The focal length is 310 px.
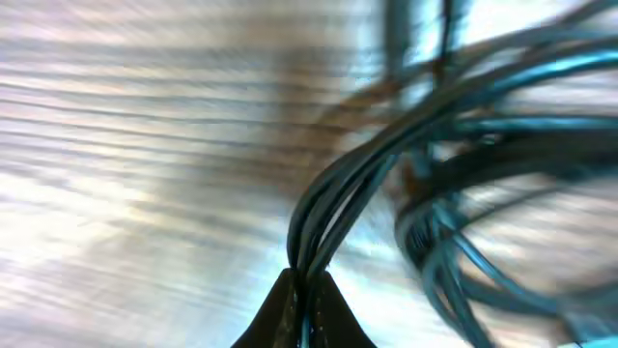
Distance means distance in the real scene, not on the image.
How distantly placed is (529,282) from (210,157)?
0.130m

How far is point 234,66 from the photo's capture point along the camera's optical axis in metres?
0.105

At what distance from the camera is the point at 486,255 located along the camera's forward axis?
11.8 cm

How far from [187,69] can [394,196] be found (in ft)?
0.277

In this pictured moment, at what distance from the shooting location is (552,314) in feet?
0.401

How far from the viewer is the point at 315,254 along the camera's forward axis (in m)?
0.111

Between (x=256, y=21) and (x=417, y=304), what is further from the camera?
(x=417, y=304)

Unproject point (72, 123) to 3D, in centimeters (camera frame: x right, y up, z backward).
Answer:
(-8.7, 1.9, -11.4)

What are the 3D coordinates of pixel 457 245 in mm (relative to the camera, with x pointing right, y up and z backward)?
(55, -26, -116)

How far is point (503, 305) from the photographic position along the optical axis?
0.403 feet

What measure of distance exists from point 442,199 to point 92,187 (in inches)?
5.18

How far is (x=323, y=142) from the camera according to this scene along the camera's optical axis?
11.0 cm

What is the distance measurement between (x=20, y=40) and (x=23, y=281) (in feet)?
0.324

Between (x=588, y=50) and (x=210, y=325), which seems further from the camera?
(x=210, y=325)

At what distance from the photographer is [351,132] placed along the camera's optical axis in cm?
10.9

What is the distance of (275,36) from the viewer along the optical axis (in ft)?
0.334
